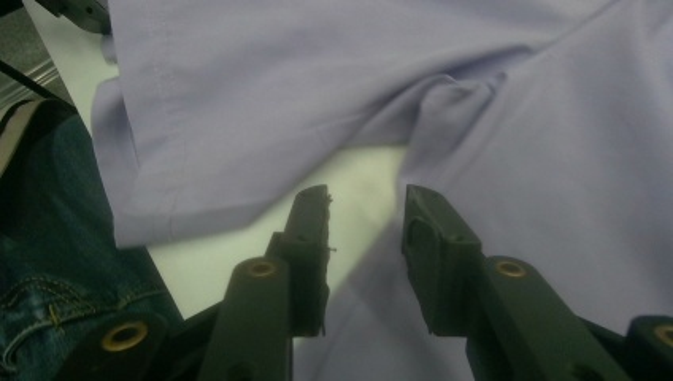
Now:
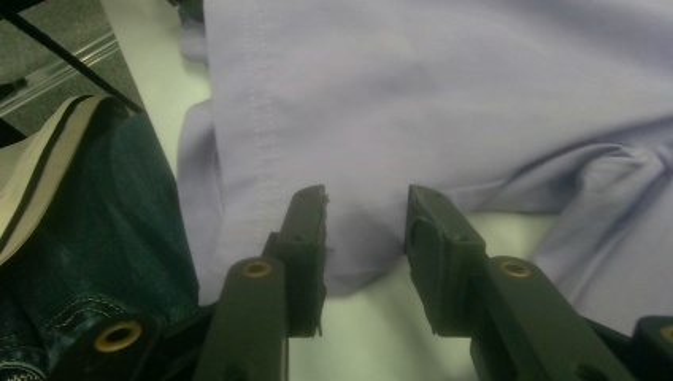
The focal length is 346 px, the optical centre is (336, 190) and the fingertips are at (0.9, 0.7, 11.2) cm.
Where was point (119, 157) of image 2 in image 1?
[61, 153]
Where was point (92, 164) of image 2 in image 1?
[35, 161]
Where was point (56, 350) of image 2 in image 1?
[3, 327]
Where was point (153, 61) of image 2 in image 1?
[80, 65]
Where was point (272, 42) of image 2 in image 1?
[172, 21]
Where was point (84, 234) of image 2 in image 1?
[29, 226]
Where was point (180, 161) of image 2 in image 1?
[94, 127]
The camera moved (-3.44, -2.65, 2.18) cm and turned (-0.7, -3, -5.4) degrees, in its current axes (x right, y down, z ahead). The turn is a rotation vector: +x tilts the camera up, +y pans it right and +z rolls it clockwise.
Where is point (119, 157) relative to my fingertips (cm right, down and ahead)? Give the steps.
Match in image 1: (61, 153)
Lens distortion: small
Corrected for the turn = (61, 153) rotated by (0.7, 3, 5.4) degrees = (94, 126)
Shift in y = 126 - 157 = -31 px
Pixels from centre = 126 - 190 = -64 px
Depth = (focal length · move down - pixels from centre · move ahead) / shift = (346 · (-2.65) - (-64) · 2.18) / (-31) = (-916.9 - (-139.52)) / (-31) = -777.38 / (-31) = 25.1 cm
Right of the camera = (x - centre x) · depth / focal length = (119 - 336) · 25.1 / 346 = -15.7 cm
Down from the camera = (y - centre y) · depth / focal length = (157 - 190) · 25.1 / 346 = -2.4 cm
Offset = (right, down, depth) - fingertips = (-15.7, -2.4, 25.1) - (0.9, 0.7, 11.2) = (-16.6, -3.1, 13.9) cm
Would closing now pinch that exact spot? no
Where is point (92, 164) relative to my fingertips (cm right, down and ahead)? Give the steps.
Match in image 1: (35, 161)
Lens distortion: small
Corrected for the turn = (35, 161) rotated by (0.7, 3, 5.4) degrees = (69, 132)
Shift in y = 132 - 164 = -32 px
Pixels from centre = 132 - 190 = -58 px
Depth = (focal length · move down - pixels from centre · move ahead) / shift = (346 · (-2.65) - (-58) · 2.18) / (-32) = (-916.9 - (-126.44)) / (-32) = -790.46 / (-32) = 24.7 cm
Right of the camera = (x - centre x) · depth / focal length = (92 - 336) · 24.7 / 346 = -17.4 cm
Down from the camera = (y - centre y) · depth / focal length = (164 - 190) · 24.7 / 346 = -1.9 cm
Offset = (right, down, depth) - fingertips = (-17.4, -1.9, 24.7) - (0.9, 0.7, 11.2) = (-18.3, -2.6, 13.5) cm
Would closing now pinch that exact spot? no
